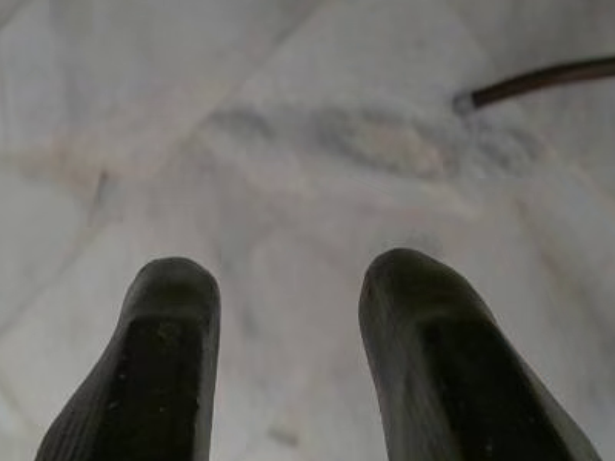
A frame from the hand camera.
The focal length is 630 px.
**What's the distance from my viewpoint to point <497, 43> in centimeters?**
The depth of point <497, 43> is 83.2 centimeters.

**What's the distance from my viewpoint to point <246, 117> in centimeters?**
The depth of point <246, 117> is 80.6 centimeters.

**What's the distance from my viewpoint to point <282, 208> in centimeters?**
The depth of point <282, 208> is 76.4 centimeters.

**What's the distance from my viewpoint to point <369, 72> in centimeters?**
The depth of point <369, 72> is 81.8 centimeters.

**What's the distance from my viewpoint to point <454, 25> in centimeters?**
The depth of point <454, 25> is 83.9 centimeters.

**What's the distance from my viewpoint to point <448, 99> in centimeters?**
The depth of point <448, 99> is 80.2 centimeters.

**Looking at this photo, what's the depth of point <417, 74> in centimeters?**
Point <417, 74> sits 81.6 centimeters from the camera.

